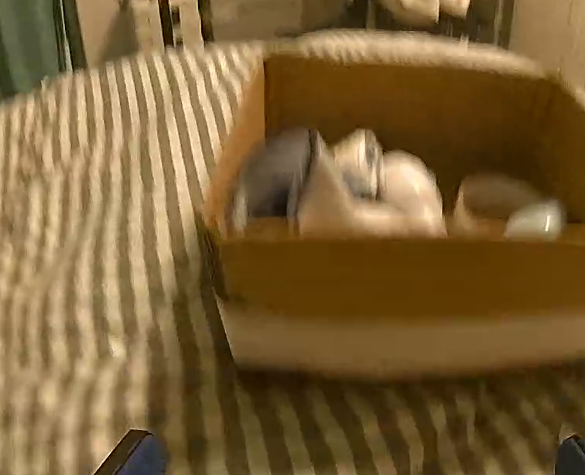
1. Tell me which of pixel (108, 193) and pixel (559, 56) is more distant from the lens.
pixel (559, 56)
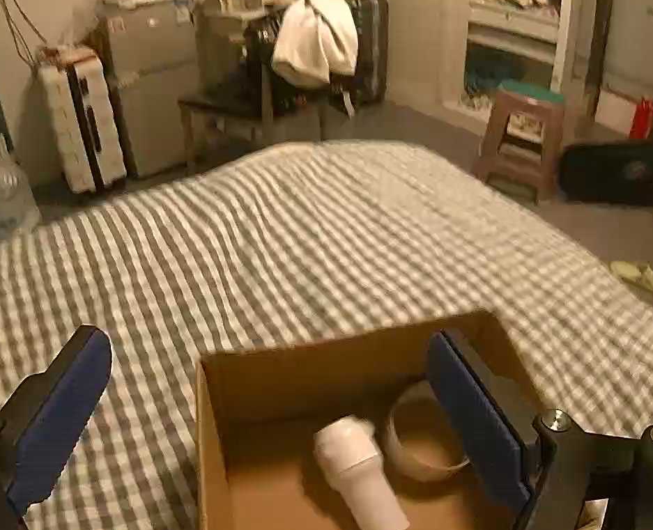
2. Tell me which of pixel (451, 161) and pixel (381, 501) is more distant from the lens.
pixel (451, 161)
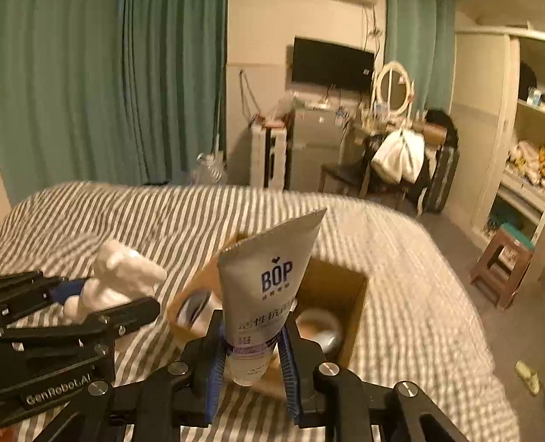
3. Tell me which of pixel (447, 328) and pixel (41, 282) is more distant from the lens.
pixel (447, 328)
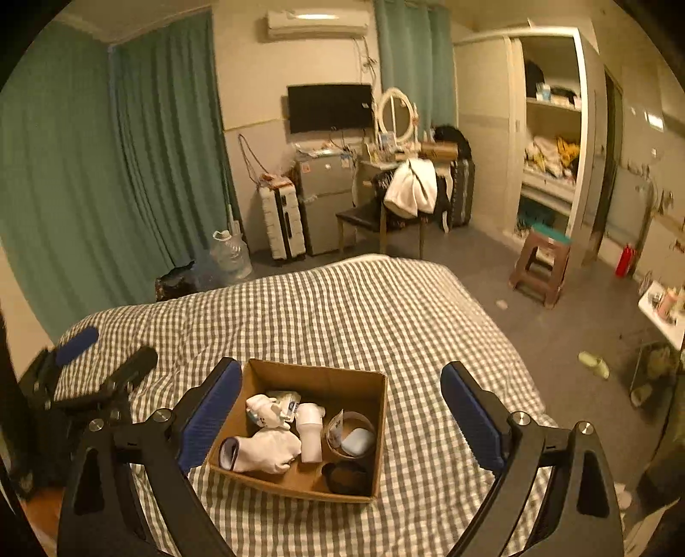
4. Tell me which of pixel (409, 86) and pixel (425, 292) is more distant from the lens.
pixel (409, 86)
